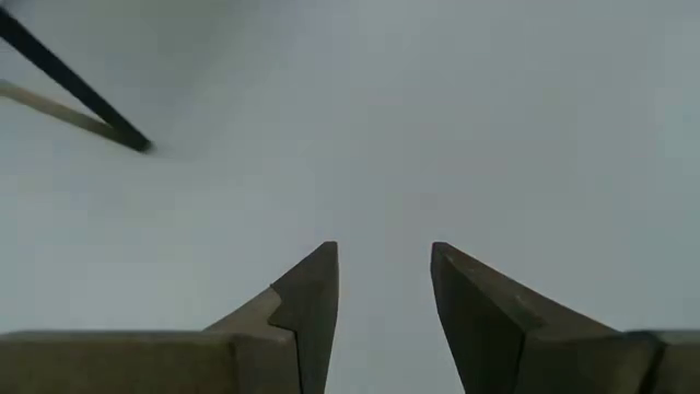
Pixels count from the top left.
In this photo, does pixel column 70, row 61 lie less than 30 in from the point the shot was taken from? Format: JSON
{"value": true}

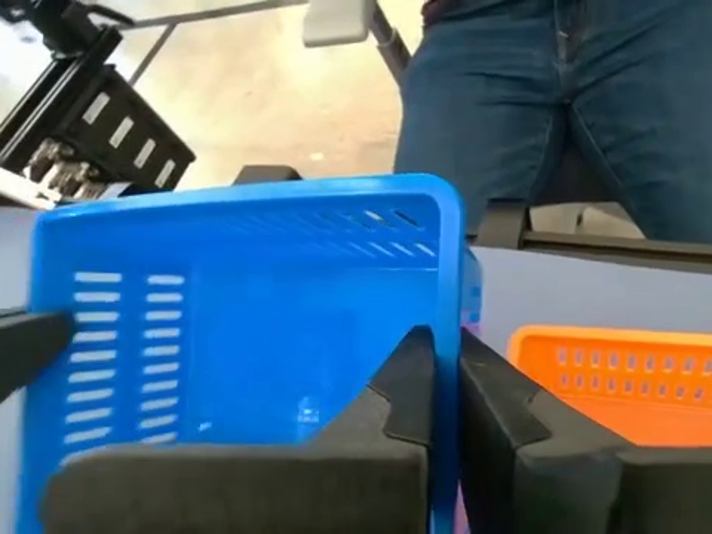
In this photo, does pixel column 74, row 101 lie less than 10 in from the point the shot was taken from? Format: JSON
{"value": false}

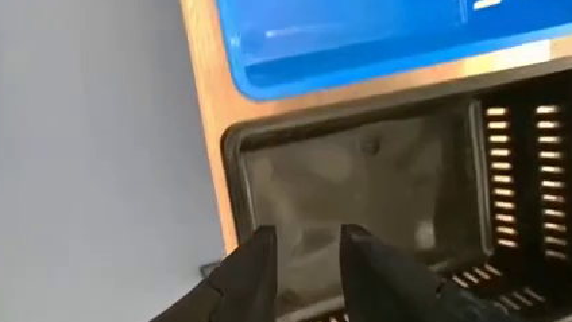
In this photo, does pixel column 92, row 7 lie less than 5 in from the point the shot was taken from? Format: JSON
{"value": false}

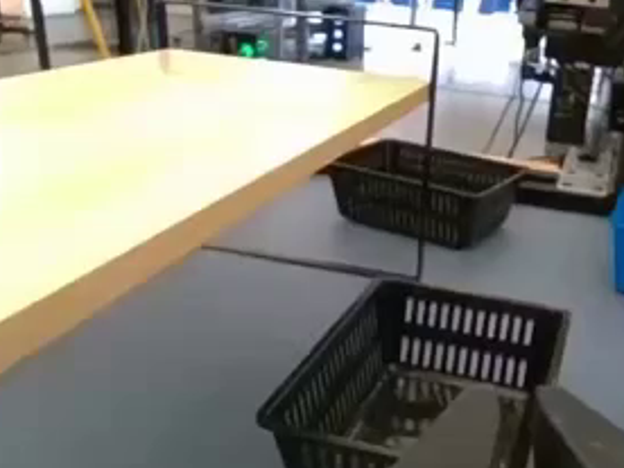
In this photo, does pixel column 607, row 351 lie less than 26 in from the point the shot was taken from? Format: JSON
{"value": true}

